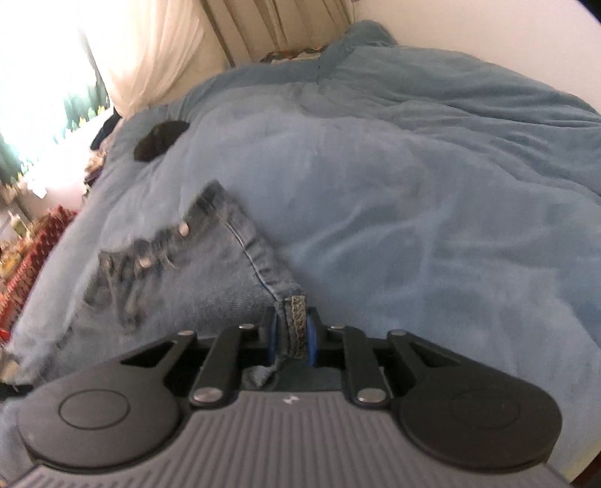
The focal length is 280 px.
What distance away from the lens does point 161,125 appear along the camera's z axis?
103.2cm

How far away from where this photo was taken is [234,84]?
111.4 cm

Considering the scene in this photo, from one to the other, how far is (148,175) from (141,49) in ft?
3.400

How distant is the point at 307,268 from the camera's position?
255 millimetres

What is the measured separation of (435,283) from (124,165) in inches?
45.79

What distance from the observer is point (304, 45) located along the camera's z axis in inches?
48.84

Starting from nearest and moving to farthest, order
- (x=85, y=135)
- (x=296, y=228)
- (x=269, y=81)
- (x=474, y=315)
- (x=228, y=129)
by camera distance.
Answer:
(x=474, y=315), (x=296, y=228), (x=228, y=129), (x=269, y=81), (x=85, y=135)

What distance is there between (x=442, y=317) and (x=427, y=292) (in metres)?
0.024

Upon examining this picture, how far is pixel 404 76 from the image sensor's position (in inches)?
26.55

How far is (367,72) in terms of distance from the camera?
2.595ft

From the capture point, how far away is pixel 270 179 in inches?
14.59

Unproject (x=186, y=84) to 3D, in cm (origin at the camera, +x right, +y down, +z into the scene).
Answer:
(-60.1, -92.5, 135.8)

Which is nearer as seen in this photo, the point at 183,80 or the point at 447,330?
the point at 447,330

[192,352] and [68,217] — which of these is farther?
[68,217]

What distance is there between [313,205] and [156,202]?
38.2 cm

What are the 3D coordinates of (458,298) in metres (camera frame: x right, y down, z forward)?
(0.128, 0.043, 0.179)

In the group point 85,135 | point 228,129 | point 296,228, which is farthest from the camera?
point 85,135

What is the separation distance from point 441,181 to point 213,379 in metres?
0.315

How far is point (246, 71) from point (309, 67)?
0.296 metres

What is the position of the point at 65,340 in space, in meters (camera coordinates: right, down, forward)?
(-0.390, 0.173, 0.341)

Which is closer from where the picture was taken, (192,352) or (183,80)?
(192,352)

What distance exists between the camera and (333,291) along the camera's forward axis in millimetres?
233

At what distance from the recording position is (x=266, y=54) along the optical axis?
1252 millimetres
